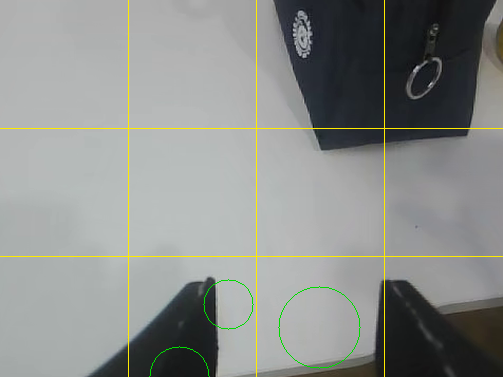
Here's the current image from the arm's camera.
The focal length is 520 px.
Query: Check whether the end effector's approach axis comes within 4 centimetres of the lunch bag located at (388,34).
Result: No
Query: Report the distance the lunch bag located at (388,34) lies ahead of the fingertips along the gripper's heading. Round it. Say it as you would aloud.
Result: Twenty-two centimetres
